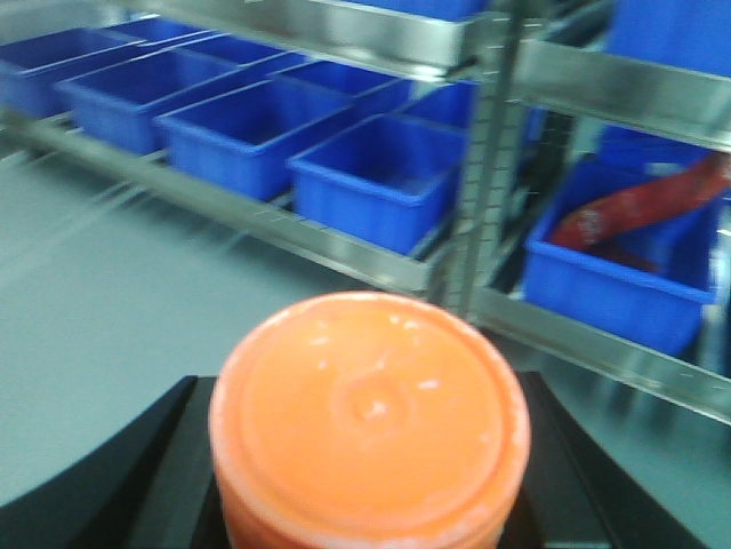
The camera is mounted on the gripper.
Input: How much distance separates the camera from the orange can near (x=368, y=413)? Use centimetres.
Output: about 9.0 centimetres
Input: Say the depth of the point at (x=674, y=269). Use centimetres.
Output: about 134.3 centimetres
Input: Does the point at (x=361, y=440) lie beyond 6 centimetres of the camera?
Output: yep
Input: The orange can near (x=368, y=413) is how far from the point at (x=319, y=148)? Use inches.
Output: about 52.7 inches
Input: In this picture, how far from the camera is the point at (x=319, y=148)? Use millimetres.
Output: about 1398 millimetres
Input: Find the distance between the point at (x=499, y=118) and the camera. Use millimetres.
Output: about 1036 millimetres
